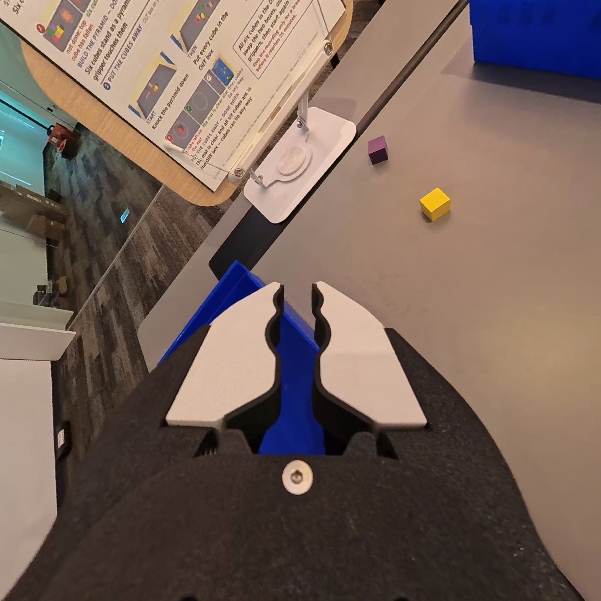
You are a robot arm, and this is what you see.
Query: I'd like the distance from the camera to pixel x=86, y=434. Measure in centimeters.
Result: 203.5 centimeters
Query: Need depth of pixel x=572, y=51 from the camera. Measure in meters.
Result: 0.277 meters
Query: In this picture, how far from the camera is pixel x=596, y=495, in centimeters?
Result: 21.2 centimeters
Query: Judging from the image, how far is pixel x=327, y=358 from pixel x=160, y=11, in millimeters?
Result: 404 millimeters
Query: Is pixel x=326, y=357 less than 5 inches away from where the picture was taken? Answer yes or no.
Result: yes
